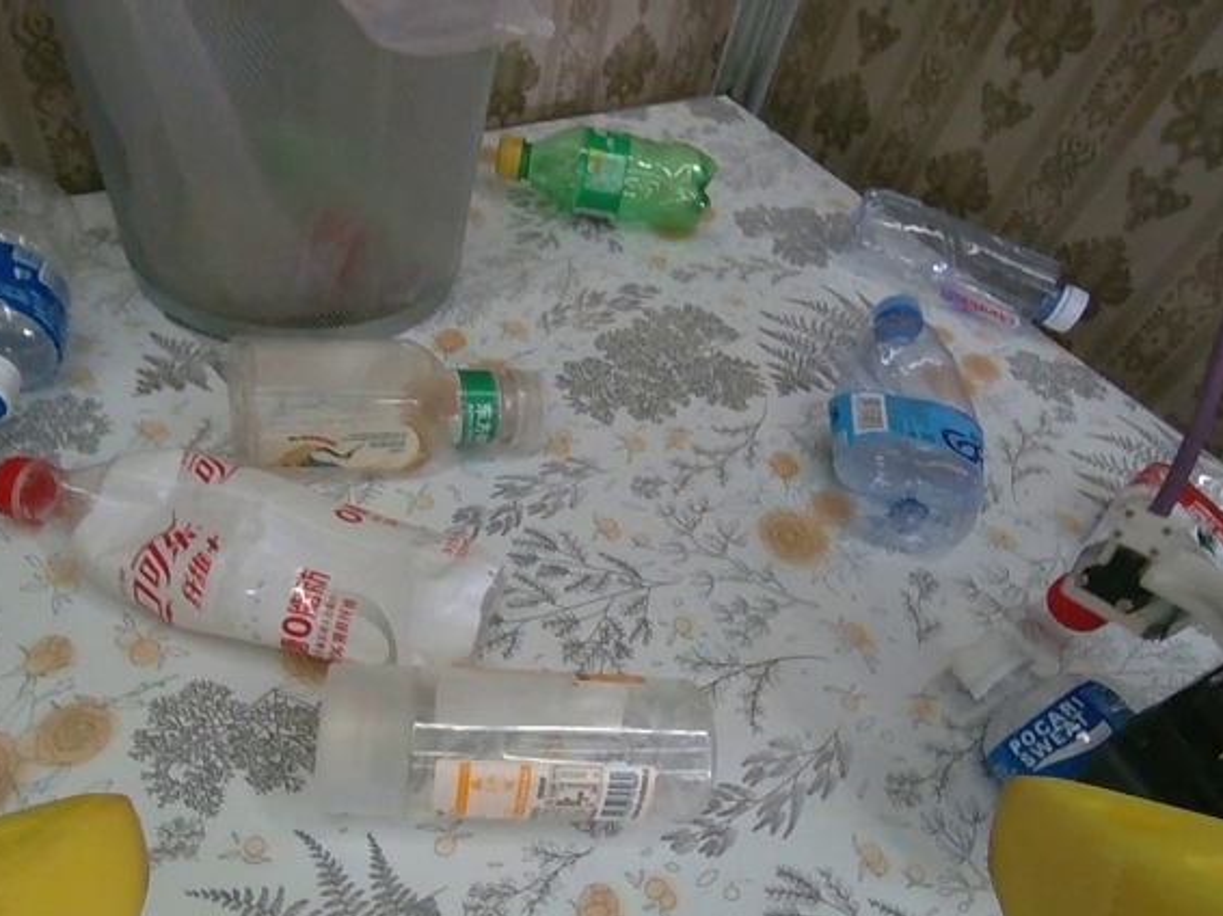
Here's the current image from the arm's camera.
If the crushed red-labelled bottle at (258, 571) were pushed directly away from the centre of the photo, which way would it move in the image, left or right?
left
If you covered the half of the photo that doesn't show the crushed red-labelled bottle at (258, 571), which half would stay visible, left or right?
left
